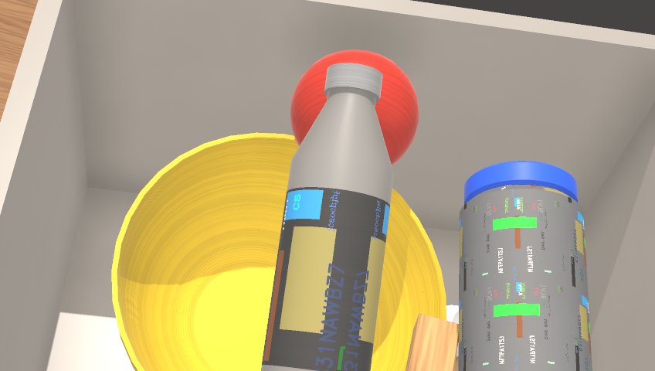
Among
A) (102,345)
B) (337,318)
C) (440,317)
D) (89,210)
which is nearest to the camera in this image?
(337,318)

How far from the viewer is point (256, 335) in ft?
2.021

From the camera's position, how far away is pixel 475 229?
553 mm

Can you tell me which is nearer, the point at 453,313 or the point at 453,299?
the point at 453,313

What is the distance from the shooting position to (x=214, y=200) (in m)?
0.618

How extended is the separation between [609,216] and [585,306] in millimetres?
179

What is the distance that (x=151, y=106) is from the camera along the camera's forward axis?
668 millimetres

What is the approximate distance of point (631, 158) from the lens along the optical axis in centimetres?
67.1

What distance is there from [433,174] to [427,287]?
0.453ft

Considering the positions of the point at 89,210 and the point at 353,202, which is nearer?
the point at 353,202

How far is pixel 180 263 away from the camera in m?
0.611

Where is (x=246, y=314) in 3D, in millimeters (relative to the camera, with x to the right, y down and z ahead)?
(-51, 81, 621)

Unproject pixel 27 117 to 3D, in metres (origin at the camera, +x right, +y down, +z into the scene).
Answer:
(-0.153, -0.035, 0.503)

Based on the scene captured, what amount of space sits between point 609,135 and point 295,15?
236 mm

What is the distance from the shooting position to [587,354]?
1.711 feet

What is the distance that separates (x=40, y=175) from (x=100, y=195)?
0.188 metres

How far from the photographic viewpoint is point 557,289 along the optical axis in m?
0.523
